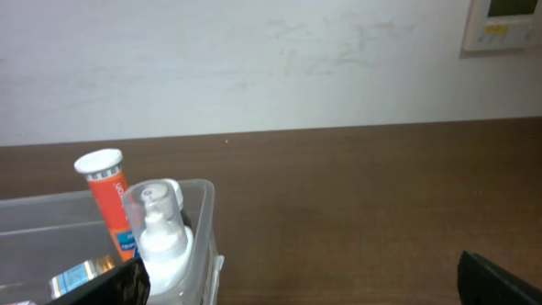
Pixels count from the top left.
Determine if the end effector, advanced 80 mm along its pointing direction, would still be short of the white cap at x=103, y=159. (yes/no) yes
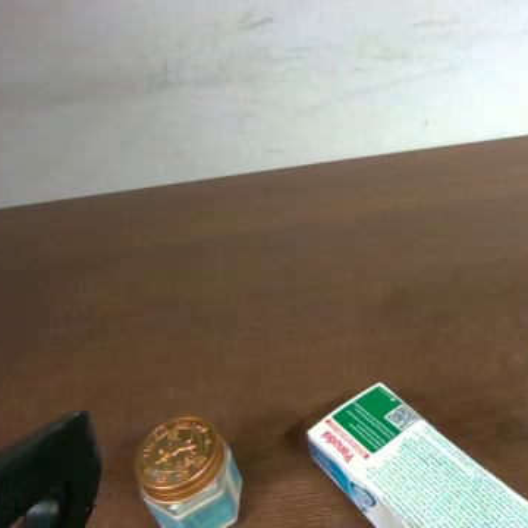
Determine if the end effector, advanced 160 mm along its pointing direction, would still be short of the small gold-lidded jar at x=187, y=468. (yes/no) no
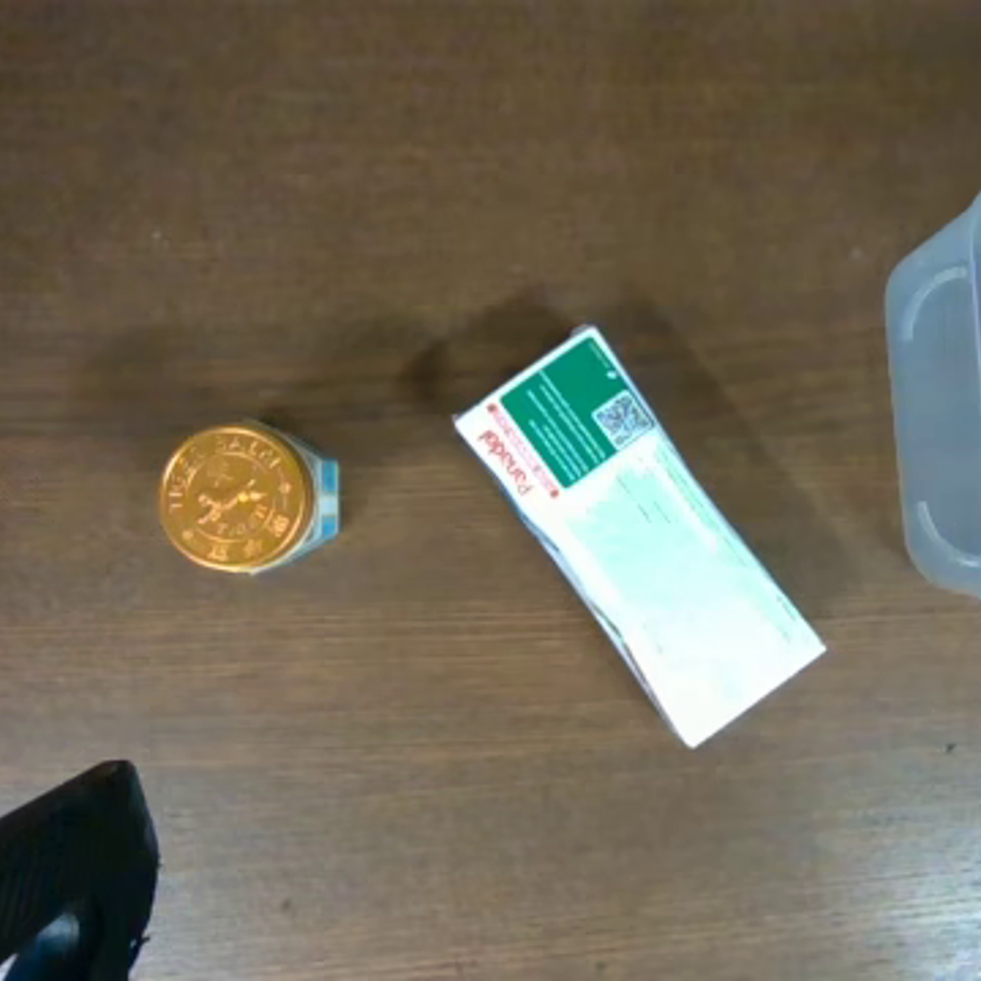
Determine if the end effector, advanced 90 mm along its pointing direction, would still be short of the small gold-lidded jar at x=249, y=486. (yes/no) yes
